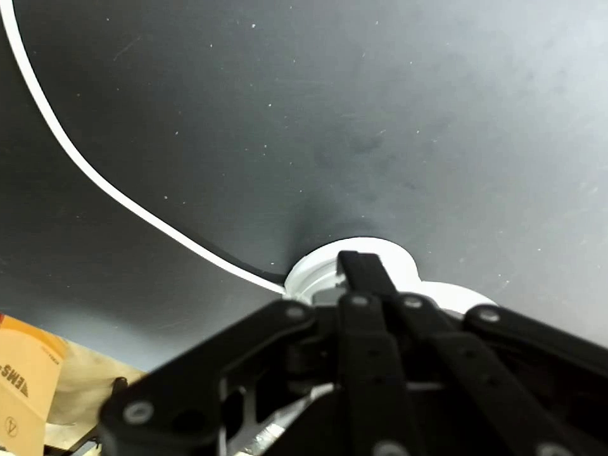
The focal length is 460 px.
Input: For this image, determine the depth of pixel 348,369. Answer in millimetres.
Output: Pixel 348,369 sits about 93 millimetres away.
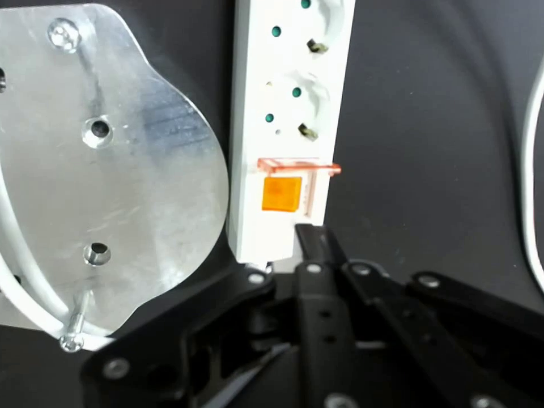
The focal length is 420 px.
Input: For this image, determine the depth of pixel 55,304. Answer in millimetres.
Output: Pixel 55,304 sits about 240 millimetres away.
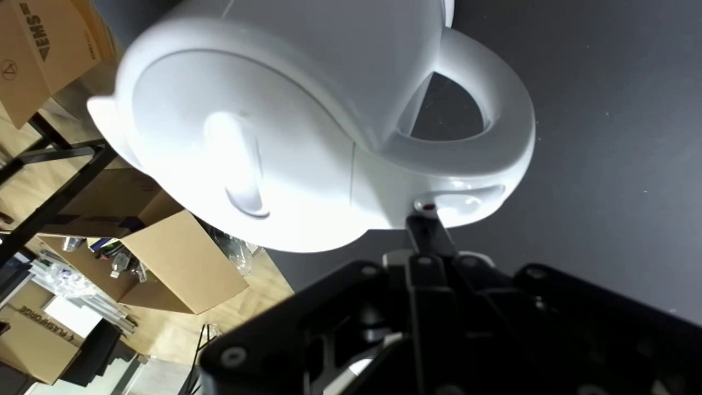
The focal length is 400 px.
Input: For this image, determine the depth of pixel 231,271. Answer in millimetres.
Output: Pixel 231,271 sits about 1774 millimetres away.
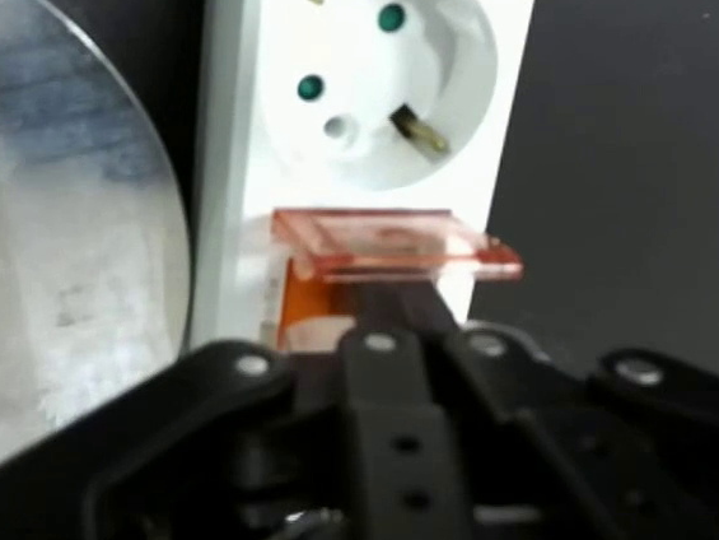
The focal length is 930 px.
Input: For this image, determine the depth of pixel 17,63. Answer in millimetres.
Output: Pixel 17,63 sits about 158 millimetres away.
